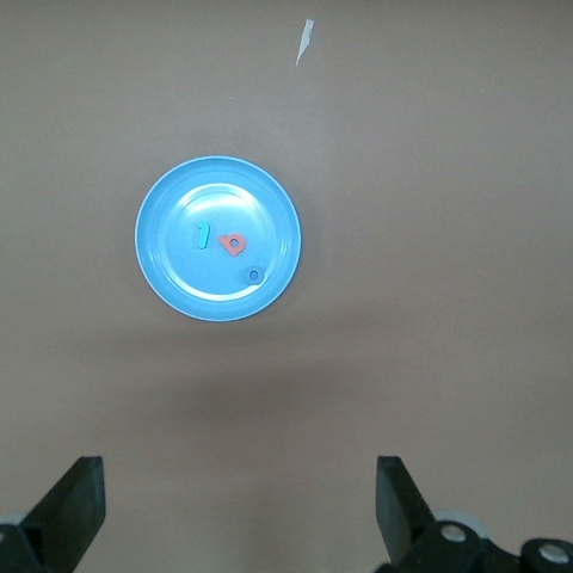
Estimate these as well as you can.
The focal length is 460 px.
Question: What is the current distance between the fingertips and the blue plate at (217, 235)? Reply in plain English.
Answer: Estimated at 43.0 cm.

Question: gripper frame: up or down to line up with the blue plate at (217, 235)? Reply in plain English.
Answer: It's up in the gripper's frame.

